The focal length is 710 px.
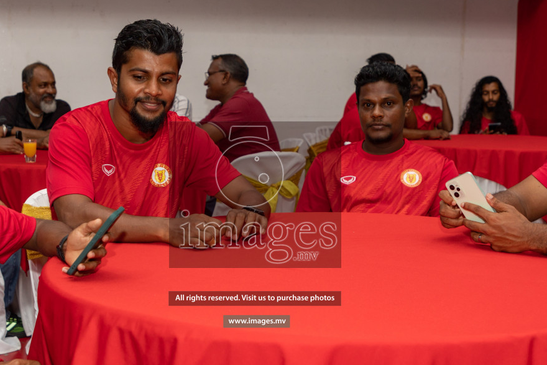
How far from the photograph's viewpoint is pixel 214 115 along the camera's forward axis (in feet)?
15.8

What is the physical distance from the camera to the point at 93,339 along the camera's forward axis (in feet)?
4.38

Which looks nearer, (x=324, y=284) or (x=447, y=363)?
(x=447, y=363)

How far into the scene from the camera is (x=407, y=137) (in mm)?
4774

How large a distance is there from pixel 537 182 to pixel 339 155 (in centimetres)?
96

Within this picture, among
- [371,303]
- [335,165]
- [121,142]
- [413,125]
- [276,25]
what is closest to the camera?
[371,303]

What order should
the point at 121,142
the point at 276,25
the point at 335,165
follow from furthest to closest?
1. the point at 276,25
2. the point at 335,165
3. the point at 121,142

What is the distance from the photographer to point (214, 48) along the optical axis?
6.26m

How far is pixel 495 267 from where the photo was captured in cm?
169

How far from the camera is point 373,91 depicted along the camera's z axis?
305 centimetres

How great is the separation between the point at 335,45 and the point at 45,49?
8.41ft

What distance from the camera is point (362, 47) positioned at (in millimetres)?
6711

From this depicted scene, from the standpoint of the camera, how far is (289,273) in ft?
5.36

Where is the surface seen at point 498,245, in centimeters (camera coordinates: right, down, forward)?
(58, 16, 185)

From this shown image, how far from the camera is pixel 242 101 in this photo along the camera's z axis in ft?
15.2

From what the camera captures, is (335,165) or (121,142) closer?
(121,142)

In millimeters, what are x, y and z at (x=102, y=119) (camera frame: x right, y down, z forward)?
(-569, -210, 2364)

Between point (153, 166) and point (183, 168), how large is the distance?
6.4 inches

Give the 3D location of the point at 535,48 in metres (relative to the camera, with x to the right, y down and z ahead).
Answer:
(2.50, -1.27, 6.96)

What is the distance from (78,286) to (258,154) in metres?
2.31

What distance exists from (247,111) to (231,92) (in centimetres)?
77

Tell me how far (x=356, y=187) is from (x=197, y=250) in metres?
1.20

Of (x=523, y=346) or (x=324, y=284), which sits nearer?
(x=523, y=346)
